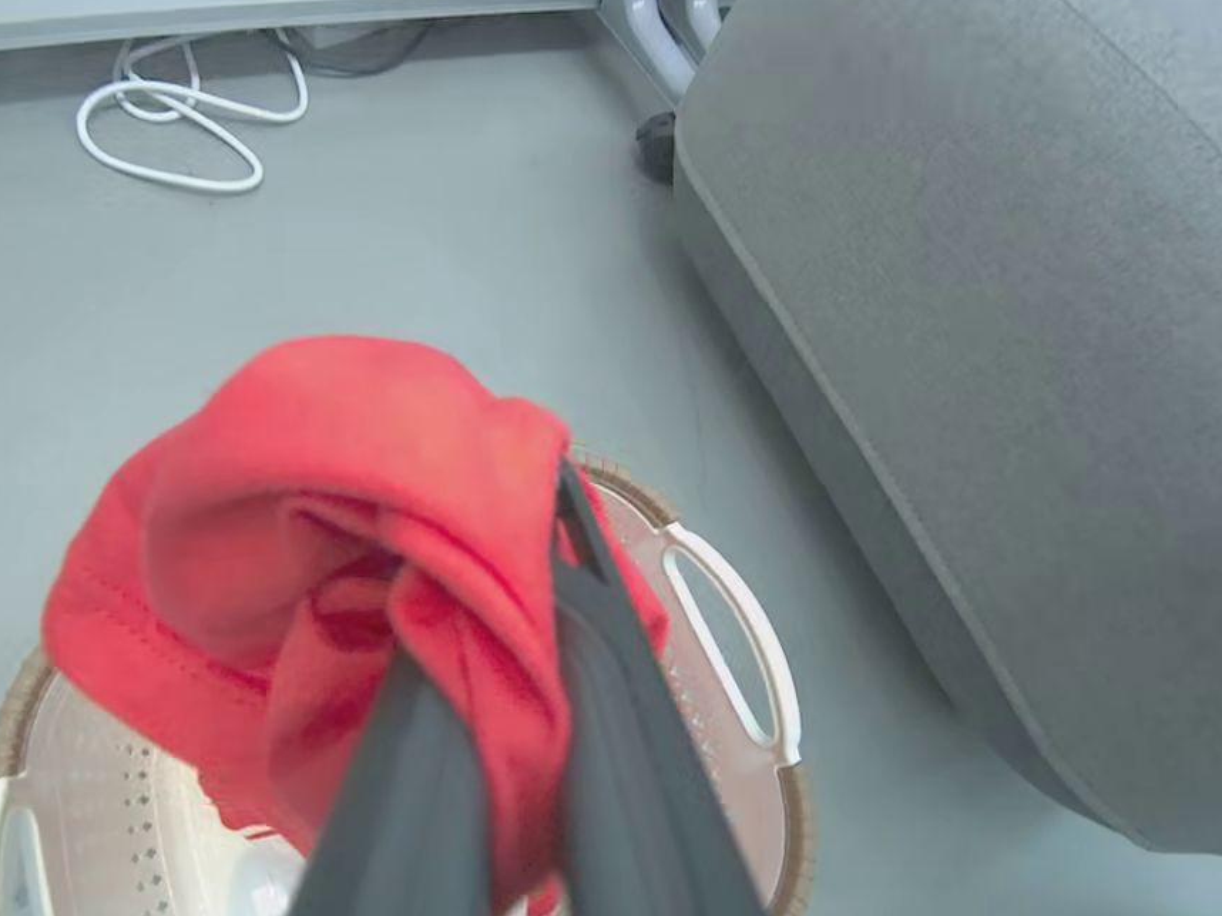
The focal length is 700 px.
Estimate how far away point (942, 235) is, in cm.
34.8
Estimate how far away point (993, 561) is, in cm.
36.3
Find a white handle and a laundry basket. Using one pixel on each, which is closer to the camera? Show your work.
White handle: pixel (682, 540), depth ≈ 32.2 cm
Laundry basket: pixel (113, 879), depth ≈ 28.1 cm
Depths: 28.1 < 32.2
Closer: laundry basket
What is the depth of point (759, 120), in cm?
43.9
